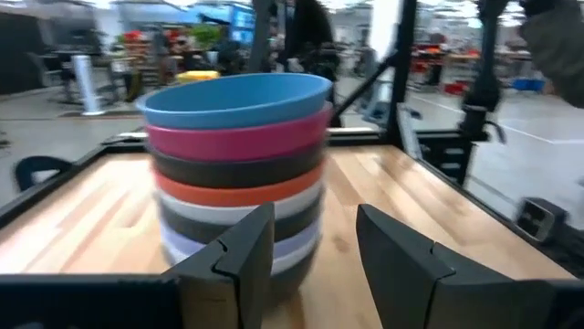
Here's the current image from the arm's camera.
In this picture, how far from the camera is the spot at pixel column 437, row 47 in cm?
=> approx. 525 centimeters
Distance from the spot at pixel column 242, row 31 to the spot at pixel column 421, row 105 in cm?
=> approx. 323 centimeters
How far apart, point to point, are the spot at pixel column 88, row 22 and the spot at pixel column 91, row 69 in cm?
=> approx. 80 centimeters
